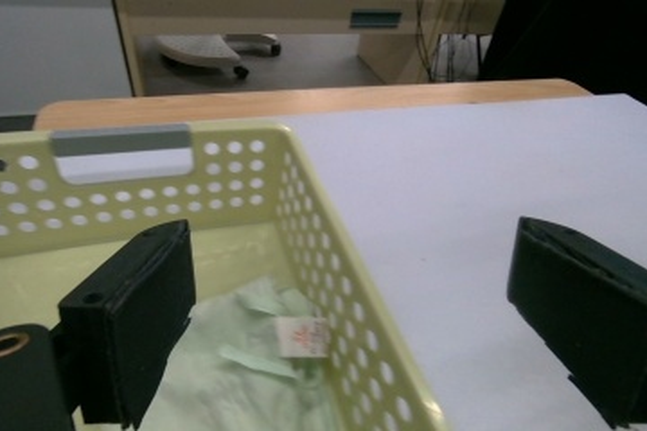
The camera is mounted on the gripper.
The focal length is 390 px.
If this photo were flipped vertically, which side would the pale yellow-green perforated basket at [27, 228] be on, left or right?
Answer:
Left.
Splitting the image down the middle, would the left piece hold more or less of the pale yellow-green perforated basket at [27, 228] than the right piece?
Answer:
More.
